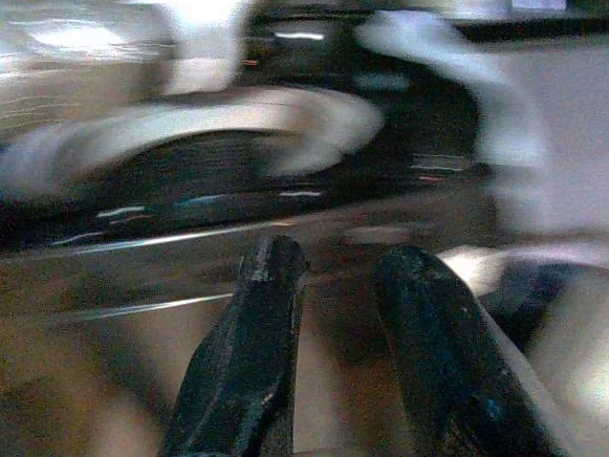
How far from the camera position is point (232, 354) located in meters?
0.060

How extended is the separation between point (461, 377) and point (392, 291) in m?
0.023

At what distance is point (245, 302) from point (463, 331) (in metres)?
0.035

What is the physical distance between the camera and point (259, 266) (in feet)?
0.263

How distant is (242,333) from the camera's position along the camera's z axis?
6.3 cm

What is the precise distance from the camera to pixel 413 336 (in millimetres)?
68

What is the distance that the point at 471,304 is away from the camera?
0.258ft

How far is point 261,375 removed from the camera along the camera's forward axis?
0.063 metres

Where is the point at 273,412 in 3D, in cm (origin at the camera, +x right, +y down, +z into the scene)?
(-0.5, 3.0, 6.9)

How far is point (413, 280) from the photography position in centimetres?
7.7

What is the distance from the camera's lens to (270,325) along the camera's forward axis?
0.227 ft

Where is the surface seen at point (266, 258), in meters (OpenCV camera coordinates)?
(-0.007, 0.006, 0.084)

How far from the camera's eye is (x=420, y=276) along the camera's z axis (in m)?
0.078

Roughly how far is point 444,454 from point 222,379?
0.033m

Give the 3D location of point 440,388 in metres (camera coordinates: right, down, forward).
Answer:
(0.019, 0.023, 0.060)
